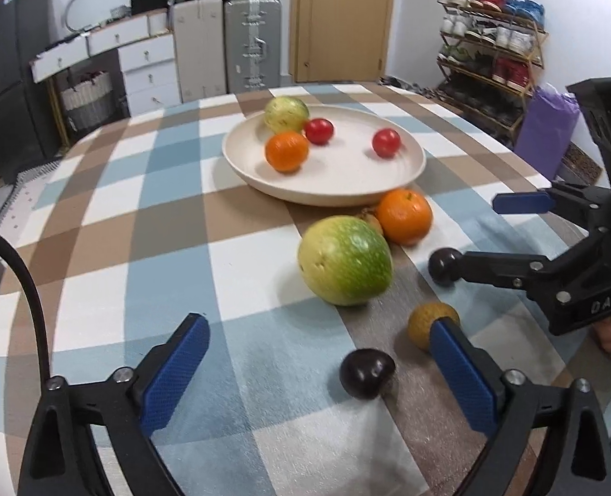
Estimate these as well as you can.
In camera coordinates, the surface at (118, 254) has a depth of eighteen centimetres.
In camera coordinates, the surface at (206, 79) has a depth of one hundred forty centimetres.
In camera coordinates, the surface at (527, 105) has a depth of ninety-nine centimetres.
